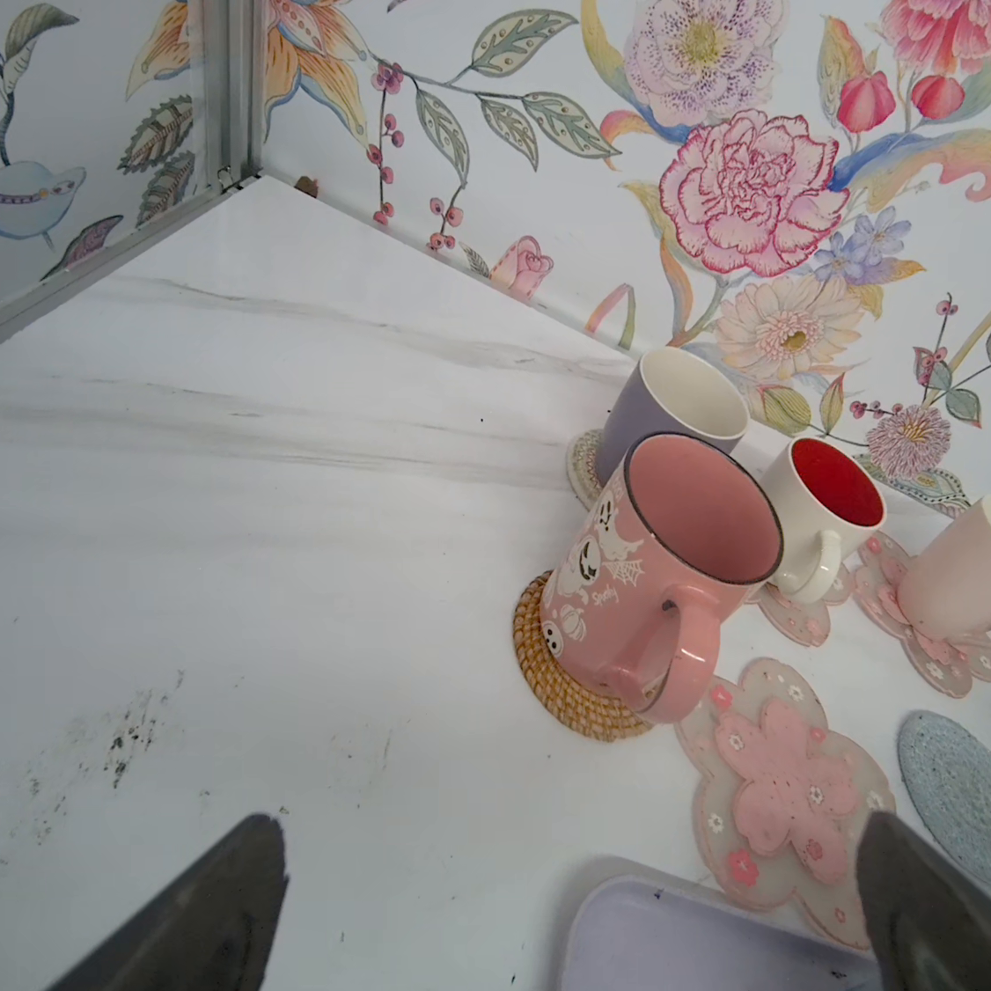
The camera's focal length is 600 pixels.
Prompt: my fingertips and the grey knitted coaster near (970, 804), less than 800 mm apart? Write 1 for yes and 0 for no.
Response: 1

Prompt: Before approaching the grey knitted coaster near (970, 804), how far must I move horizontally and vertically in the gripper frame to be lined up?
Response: 272 mm right and 255 mm down

